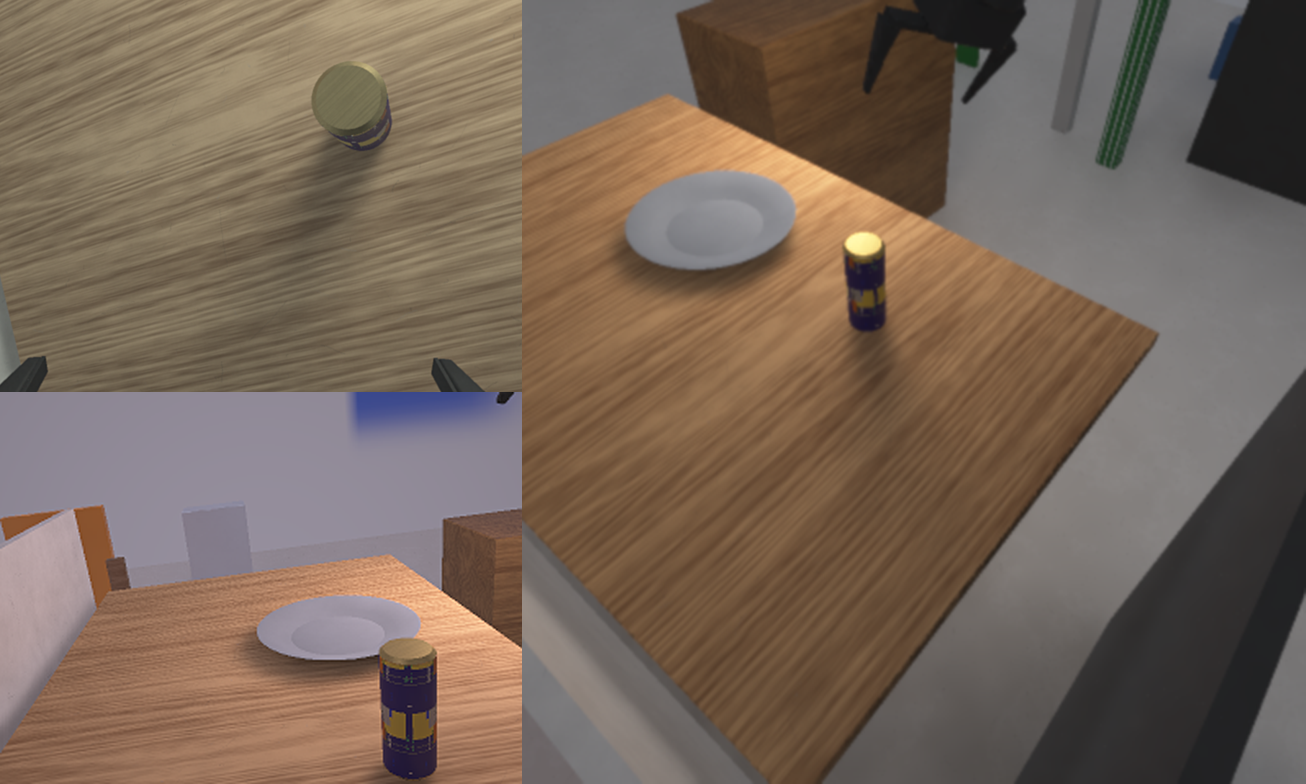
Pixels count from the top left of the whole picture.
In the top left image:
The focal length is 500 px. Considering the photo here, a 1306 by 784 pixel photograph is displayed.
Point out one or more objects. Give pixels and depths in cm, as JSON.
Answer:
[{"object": "can", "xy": [353, 105], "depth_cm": 35.4}]

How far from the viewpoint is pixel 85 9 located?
56.9cm

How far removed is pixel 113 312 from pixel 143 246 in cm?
8.7

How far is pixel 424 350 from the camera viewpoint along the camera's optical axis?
0.47 meters

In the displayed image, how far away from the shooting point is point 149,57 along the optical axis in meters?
0.55

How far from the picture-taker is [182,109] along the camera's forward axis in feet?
1.76

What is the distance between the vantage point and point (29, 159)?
23.28 inches

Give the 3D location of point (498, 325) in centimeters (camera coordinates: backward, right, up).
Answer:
(-45.2, 20.9, -11.3)

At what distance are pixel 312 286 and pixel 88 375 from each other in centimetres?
28.7

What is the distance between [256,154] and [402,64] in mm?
164

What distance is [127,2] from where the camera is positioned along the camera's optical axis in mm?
554

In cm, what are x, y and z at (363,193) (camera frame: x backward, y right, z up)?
(-48.3, 9.8, 0.3)

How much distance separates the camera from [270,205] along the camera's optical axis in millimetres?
509

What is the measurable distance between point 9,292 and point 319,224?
0.39 meters

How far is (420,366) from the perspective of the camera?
0.47 meters
